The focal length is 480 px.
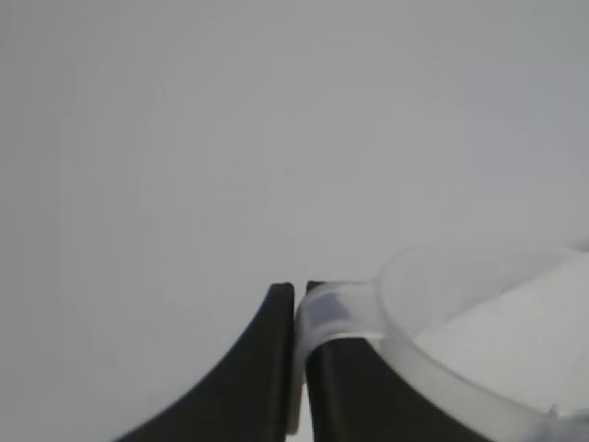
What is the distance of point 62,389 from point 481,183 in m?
0.414

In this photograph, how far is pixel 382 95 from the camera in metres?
0.425

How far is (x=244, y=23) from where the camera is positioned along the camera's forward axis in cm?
39.8

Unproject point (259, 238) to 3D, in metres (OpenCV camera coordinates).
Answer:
(-0.035, 0.025, 0.398)

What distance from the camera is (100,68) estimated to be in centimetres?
35.8

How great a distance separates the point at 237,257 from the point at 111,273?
0.099 m

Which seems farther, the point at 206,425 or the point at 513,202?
the point at 513,202

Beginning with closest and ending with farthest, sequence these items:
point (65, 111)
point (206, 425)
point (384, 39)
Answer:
point (206, 425), point (65, 111), point (384, 39)

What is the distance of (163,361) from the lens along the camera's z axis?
391 millimetres

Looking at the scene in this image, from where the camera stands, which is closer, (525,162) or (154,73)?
(154,73)

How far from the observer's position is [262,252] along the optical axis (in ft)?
1.313

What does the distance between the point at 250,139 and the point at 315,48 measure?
0.330 feet

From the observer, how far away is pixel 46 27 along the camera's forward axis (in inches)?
13.60

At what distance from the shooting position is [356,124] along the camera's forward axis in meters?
0.416

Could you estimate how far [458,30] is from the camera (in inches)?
17.05

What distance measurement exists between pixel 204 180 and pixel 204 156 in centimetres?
2.0

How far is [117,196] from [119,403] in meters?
0.169

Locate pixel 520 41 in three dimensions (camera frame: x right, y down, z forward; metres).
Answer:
(0.205, -0.155, 0.446)

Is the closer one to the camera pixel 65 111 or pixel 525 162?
pixel 65 111

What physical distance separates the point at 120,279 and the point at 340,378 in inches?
13.27

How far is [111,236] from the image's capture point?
1.226ft

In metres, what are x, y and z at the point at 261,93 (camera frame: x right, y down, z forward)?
(-0.032, -0.095, 0.392)

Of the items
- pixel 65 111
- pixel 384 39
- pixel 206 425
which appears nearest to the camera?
pixel 206 425
